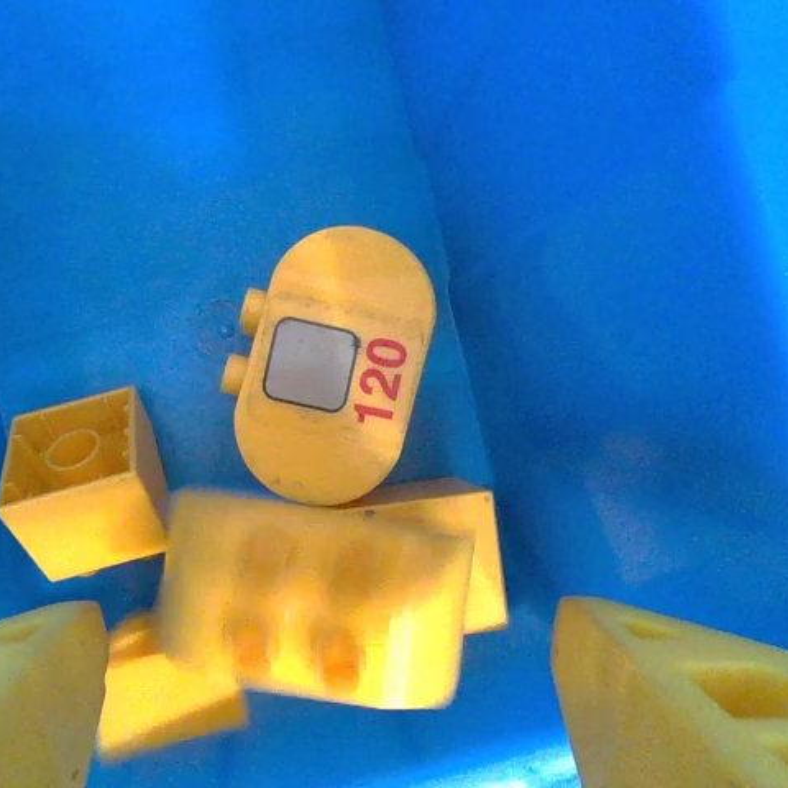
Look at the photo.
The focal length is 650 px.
I need to move sideways to line up with the yellow lego seen at (82, 493), and the move is 5.4 cm left.
The approach-axis offset between the TCP and the yellow lego seen at (82, 493) is 4.9 cm.
